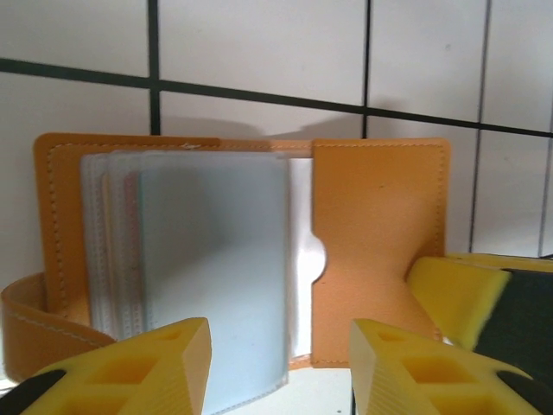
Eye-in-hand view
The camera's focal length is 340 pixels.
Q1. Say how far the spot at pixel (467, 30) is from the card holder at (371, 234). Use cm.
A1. about 14.7 centimeters

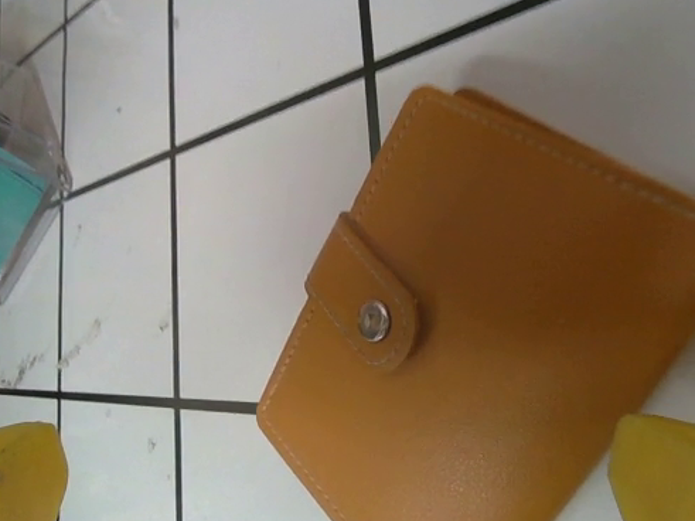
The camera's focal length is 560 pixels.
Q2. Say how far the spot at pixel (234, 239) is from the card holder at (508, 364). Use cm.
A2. about 11.3 centimeters

